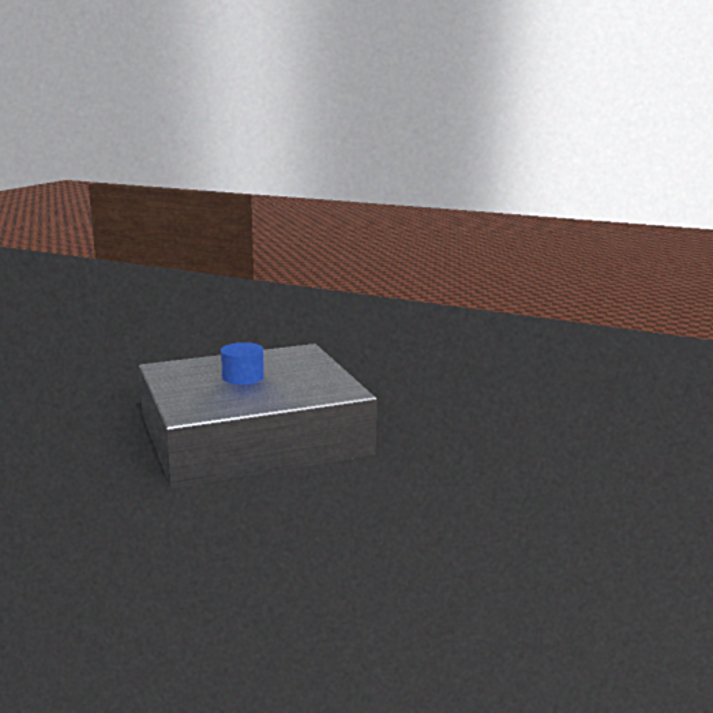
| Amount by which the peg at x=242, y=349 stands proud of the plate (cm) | 1.1 centimetres |
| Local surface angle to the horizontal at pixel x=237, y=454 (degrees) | 90 degrees |
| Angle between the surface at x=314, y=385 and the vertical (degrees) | 90 degrees |
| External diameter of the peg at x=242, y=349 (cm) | 1.6 centimetres |
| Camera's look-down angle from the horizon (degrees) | 20 degrees |
